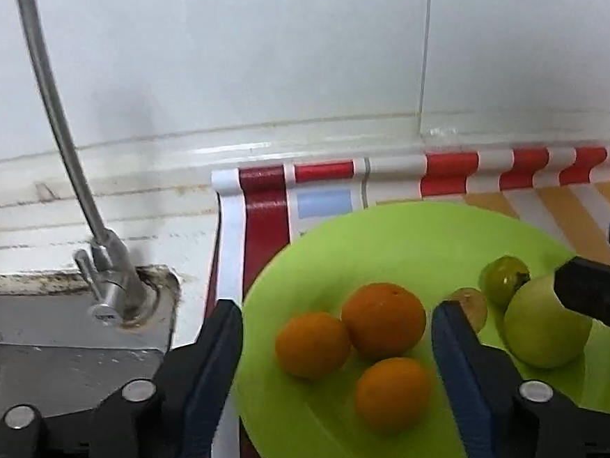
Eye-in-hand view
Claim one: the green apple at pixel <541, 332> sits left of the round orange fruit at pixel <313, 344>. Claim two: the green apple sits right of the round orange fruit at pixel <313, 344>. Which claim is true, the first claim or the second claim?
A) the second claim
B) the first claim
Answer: A
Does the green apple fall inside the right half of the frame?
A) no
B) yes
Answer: B
